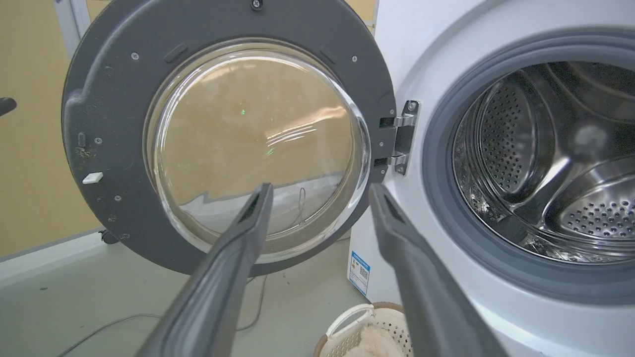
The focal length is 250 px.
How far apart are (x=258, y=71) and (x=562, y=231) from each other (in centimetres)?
78.7

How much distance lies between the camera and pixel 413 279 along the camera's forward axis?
68 millimetres

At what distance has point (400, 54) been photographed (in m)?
0.416

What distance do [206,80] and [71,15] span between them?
639 millimetres

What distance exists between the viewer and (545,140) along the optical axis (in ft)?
1.862

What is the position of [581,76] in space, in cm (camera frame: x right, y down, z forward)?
(55.6, -21.3, 48.0)

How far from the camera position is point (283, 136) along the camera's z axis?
0.339 metres

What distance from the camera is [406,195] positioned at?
1.600 feet

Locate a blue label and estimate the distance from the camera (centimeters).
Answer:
(360, 271), 64.9 centimeters

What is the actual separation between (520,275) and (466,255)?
0.257ft

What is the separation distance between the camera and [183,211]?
32.6cm

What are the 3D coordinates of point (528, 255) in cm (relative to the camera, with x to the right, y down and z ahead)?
(32.2, 11.9, 36.1)

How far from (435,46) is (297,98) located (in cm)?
23.3

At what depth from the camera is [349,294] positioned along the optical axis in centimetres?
70.4

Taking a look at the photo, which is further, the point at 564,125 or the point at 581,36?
the point at 564,125

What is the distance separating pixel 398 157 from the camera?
0.455 metres

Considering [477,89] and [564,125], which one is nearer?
[477,89]

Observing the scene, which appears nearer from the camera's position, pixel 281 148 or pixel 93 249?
pixel 281 148
